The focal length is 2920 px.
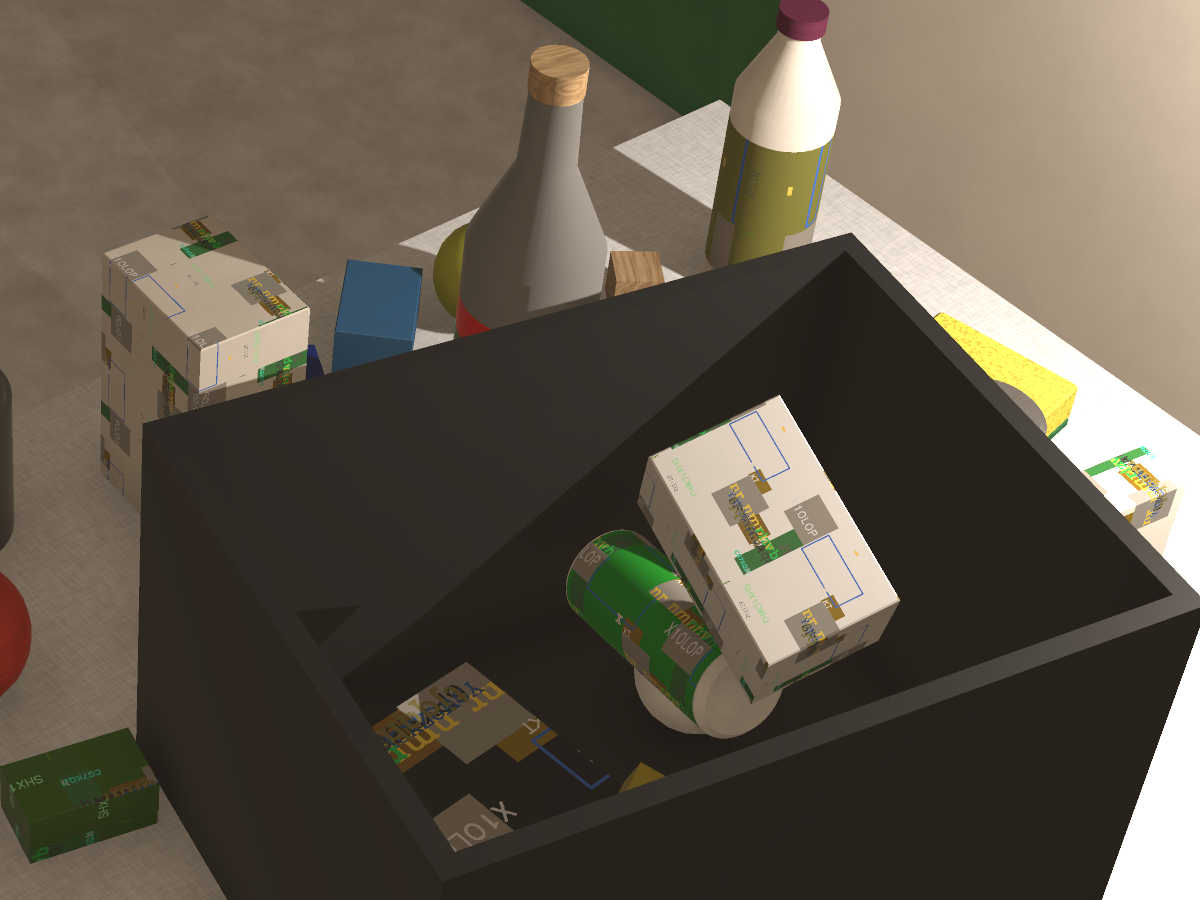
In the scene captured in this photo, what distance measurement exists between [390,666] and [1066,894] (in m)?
0.371

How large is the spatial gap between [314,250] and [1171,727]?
5.471ft

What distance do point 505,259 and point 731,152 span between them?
29.8 cm

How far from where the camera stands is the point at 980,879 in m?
1.405

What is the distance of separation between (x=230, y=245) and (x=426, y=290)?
0.260 m

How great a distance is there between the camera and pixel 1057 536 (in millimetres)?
1418

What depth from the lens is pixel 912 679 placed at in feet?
5.152

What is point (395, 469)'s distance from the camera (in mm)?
1447

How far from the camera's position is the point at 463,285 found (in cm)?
155.3

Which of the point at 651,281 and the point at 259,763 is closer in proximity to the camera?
the point at 259,763

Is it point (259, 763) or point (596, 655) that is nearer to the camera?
point (259, 763)

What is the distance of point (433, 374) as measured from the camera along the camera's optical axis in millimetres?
1417

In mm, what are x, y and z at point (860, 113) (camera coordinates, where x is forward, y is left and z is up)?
(2040, -182, 235)

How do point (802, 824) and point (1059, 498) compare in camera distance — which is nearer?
point (802, 824)

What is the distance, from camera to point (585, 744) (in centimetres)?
153.2

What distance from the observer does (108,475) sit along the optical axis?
1.639 m

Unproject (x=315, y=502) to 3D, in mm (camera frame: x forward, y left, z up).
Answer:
(1432, 140, -26)
